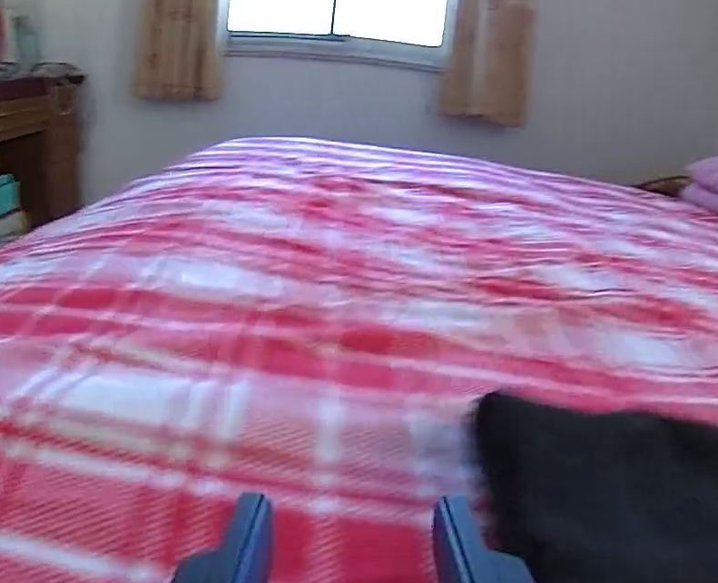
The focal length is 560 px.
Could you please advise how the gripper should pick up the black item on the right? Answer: Pinch an edge gently and lift slowly
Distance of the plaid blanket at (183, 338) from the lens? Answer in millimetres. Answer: about 259 millimeters
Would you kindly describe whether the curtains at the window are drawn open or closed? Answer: The curtains are drawn open to either side of the window.
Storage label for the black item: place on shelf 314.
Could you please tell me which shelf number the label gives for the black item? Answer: The label gives shelf number 314.
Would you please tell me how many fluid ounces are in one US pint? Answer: 16 US fluid ounces
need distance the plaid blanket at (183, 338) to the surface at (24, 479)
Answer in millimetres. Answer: about 120 millimeters
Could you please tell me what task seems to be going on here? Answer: Handling fabric on a bed
